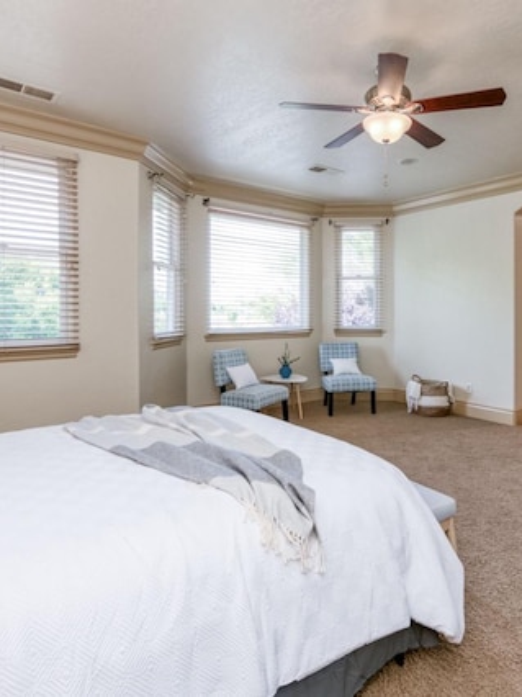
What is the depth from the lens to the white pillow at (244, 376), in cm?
521.5
